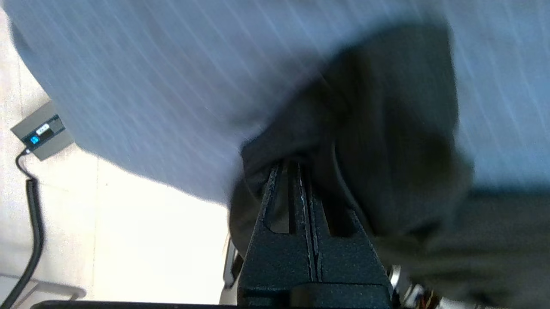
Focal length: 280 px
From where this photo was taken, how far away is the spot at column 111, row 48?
Along the camera's viewing axis, the spot at column 111, row 48 is 11.0 cm out.
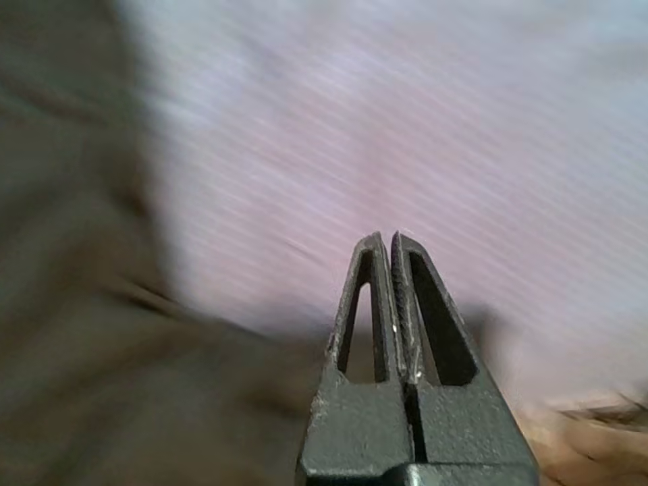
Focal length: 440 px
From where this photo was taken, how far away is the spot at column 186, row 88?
Along the camera's viewing axis, the spot at column 186, row 88 is 23.3 cm out.
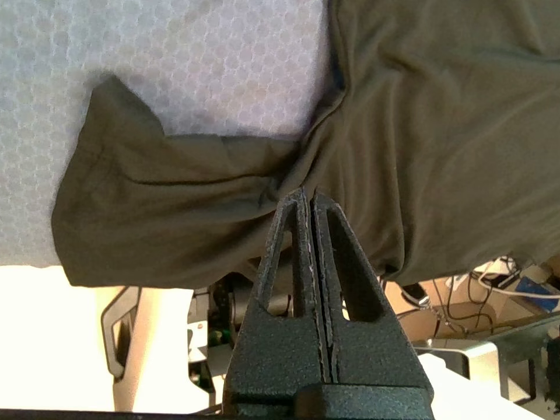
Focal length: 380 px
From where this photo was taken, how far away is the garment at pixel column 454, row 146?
Along the camera's viewing axis, the garment at pixel column 454, row 146 is 26.8 cm out.
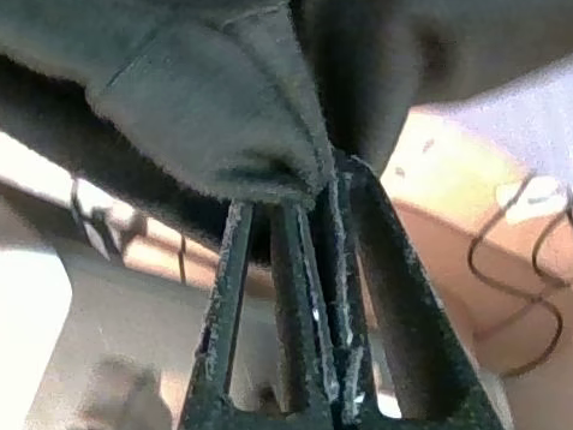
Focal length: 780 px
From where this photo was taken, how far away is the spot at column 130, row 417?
Along the camera's viewing axis, the spot at column 130, row 417 is 34.4 cm out.
